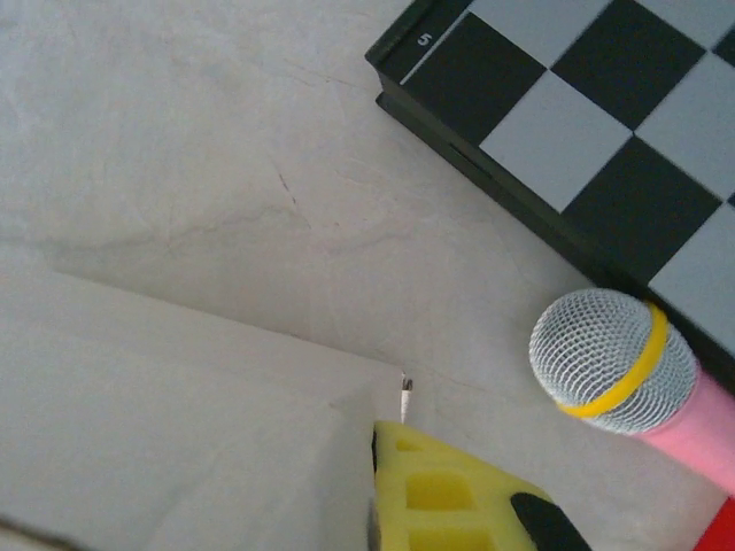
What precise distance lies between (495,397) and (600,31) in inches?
6.09

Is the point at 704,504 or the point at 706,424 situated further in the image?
the point at 704,504

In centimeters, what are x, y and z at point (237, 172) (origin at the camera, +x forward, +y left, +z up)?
(22.9, 6.4, 5.3)

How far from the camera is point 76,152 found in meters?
0.24

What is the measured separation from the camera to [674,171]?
16.2 cm

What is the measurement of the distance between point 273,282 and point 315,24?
134 mm

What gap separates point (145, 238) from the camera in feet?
0.77

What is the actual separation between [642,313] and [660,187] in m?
0.05

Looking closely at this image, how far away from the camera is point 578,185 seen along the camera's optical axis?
16.7 centimetres

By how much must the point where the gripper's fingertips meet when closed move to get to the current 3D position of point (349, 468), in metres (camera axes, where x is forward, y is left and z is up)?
(-0.022, 0.003, 0.005)

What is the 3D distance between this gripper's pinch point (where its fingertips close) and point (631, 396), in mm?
109

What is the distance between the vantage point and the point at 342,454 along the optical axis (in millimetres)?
76

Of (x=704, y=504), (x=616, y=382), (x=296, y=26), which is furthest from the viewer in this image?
(x=296, y=26)

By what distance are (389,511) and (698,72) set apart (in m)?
0.19

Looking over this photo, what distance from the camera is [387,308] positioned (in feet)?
0.70

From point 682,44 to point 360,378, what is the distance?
183mm

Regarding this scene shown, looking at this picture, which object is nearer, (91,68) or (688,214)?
(688,214)

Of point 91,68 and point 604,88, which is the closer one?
point 604,88

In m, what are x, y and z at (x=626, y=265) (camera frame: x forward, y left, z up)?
(0.162, -0.096, 0.004)

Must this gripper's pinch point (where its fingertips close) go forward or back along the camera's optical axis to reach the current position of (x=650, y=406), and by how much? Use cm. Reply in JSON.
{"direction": "forward", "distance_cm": 6.0}

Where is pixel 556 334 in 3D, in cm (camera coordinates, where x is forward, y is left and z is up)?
(16.6, -7.2, -2.1)

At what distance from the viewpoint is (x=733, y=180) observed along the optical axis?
15.9 centimetres

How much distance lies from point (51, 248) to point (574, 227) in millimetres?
258

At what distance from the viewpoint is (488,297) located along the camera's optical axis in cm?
20.7

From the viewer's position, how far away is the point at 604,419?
0.16 meters

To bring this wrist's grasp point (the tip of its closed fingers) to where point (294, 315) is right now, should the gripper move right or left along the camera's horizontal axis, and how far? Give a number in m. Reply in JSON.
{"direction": "left", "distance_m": 0.034}

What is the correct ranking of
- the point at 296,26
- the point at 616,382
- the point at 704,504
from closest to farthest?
the point at 616,382, the point at 704,504, the point at 296,26
